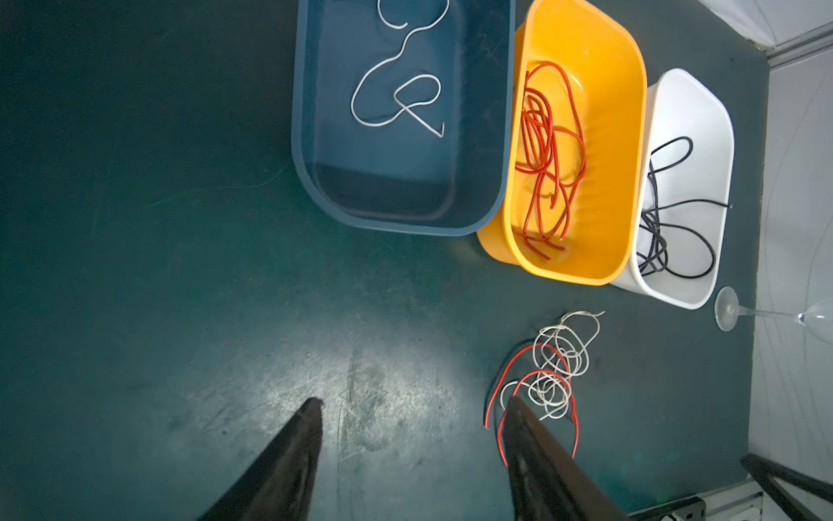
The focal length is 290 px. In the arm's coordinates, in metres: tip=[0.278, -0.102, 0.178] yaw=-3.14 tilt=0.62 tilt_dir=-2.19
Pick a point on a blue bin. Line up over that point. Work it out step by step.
Blue bin: pixel (388, 178)
Where the gripper would land: (338, 319)
Error right in the picture ≈ 0.043 m
Error up in the picture ≈ 0.117 m
Picture right, in the arm's axes = (cos(yaw), sin(yaw)) = (cos(-3.14), sin(-3.14)) = (-1.000, -0.002)
Picture up, in the arm's axes = (-sin(yaw), cos(yaw)) = (0.002, -1.000)
Move = error right × picture right + error up × picture up = 0.043 × (-1.000, -0.002) + 0.117 × (0.002, -1.000) = (-0.043, -0.117) m
Target = tip + move = (0.278, -0.102) + (-0.043, -0.117) = (0.235, -0.219) m
Distance to move = √((-0.043)² + (-0.117)²) = 0.125 m
Lined up before the move (within 0.02 m)? 0.125 ≥ 0.02, so no
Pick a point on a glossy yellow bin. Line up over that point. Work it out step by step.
Glossy yellow bin: pixel (568, 33)
Where the gripper would land: (338, 319)
Error right in the picture ≈ 0.223 m
Error up in the picture ≈ 0.264 m
Picture right, in the arm's axes = (cos(yaw), sin(yaw)) = (cos(-3.14), sin(-3.14)) = (-1.000, -0.002)
Picture up, in the arm's axes = (-sin(yaw), cos(yaw)) = (0.002, -1.000)
Move = error right × picture right + error up × picture up = 0.223 × (-1.000, -0.002) + 0.264 × (0.002, -1.000) = (-0.222, -0.264) m
Target = tip + move = (0.278, -0.102) + (-0.222, -0.264) = (0.056, -0.366) m
Distance to move = √((-0.222)² + (-0.264)²) = 0.345 m
Lined up before the move (within 0.02 m)? 0.345 ≥ 0.02, so no
